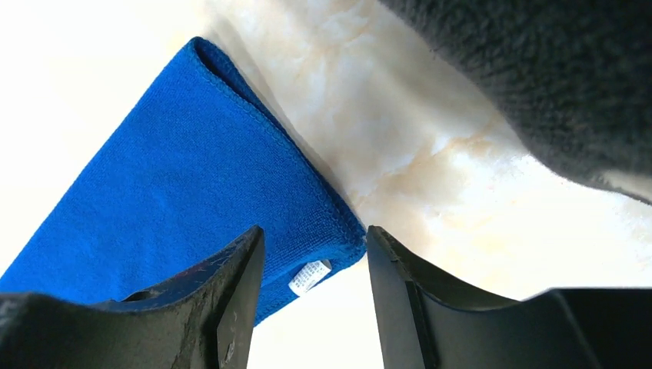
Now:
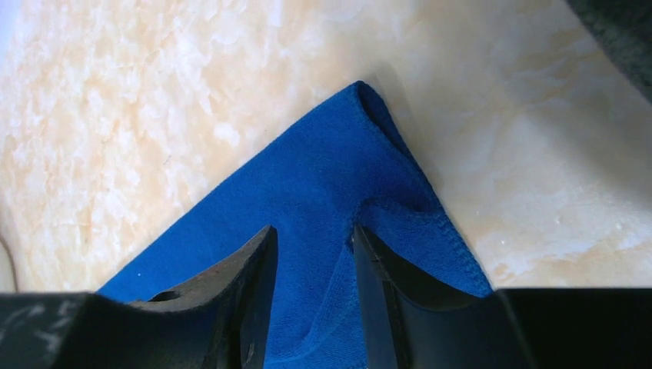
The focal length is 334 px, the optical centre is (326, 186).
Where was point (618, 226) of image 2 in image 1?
[428, 135]
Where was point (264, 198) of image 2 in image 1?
[135, 177]
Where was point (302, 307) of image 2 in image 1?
hidden
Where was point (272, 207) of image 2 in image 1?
[144, 185]
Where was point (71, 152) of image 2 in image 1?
out of view
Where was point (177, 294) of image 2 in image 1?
on the gripper
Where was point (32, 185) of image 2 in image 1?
out of view
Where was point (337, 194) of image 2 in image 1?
[203, 157]
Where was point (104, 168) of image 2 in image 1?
out of view
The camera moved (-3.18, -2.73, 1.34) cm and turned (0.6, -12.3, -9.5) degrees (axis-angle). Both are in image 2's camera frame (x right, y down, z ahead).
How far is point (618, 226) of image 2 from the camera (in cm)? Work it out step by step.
In image 1: (428, 135)
Lens distortion: small
Corrected for the turn = (428, 135) rotated by (-0.6, 12.3, 9.5) degrees = (521, 159)
Shift in x = 521 − 618 = -97 px
Pixels from centre = 521 − 326 = 195 px
Depth = (focal length × move right − pixels from centre × move ahead) / shift = (334 × (-3.18) − 195 × 1.34) / (-97) = (-1062.12 − 261.3) / (-97) = -1323.42 / (-97) = 13.6 cm
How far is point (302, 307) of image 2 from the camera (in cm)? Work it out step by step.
In image 1: hidden, so can't triangulate
Depth ≈ 21.7 cm
